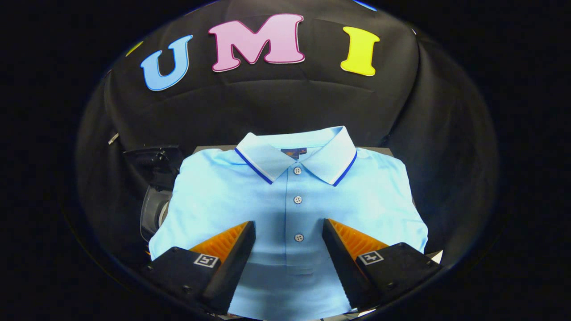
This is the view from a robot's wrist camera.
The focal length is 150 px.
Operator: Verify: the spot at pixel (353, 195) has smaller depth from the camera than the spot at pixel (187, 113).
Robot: Yes.
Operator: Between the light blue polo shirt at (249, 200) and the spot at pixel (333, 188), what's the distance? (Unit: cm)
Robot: 10.5 cm or so.
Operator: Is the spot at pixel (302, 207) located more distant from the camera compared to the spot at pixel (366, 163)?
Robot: No.
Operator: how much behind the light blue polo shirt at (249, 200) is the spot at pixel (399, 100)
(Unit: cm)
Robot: The gap is 33.6 cm.
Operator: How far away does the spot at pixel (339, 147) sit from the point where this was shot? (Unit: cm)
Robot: Somewhere near 19.6 cm.
